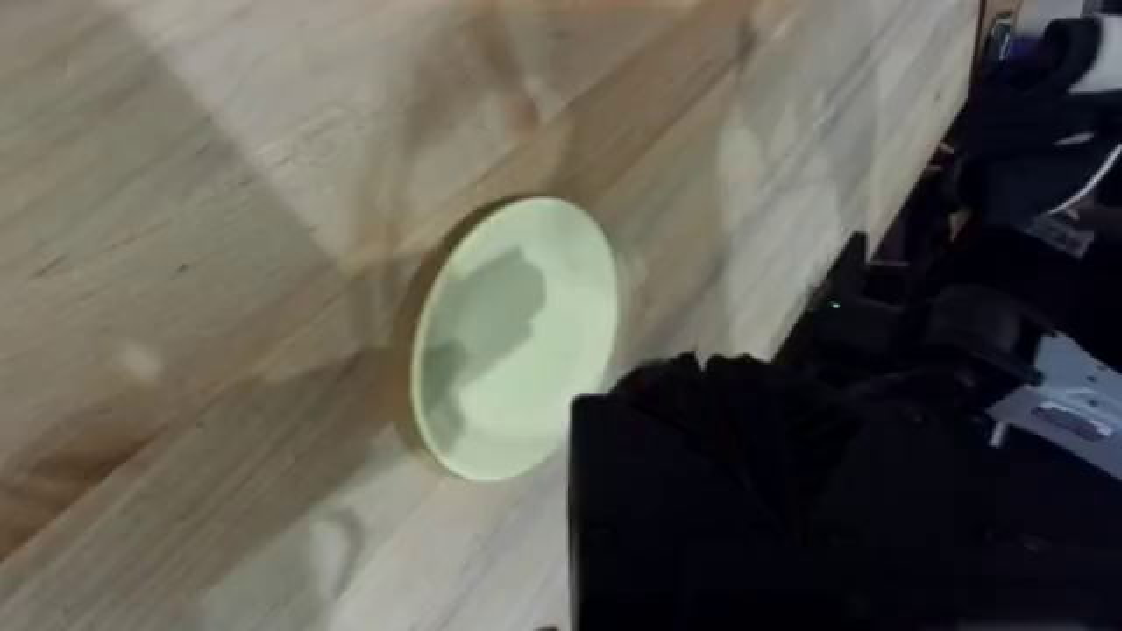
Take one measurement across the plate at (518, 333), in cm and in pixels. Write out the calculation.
Physical size: about 11.5 cm
Edge pixels: (440, 463), (584, 211)
Size in the image = sqrt((584 - 440)^2 + (463 - 211)^2) = 290 px
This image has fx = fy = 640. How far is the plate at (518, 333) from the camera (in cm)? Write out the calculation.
Depth = focal length * physical size / size in the image = 640 * 11.5 / 290 = 25.4 cm
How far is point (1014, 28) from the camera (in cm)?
170.5
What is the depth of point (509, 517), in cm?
28.6
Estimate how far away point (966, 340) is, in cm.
45.6
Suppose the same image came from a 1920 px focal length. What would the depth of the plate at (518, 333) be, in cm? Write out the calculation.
Depth = focal length * physical size / size in the image = 1920 * 11.5 / 290 = 76.1 cm
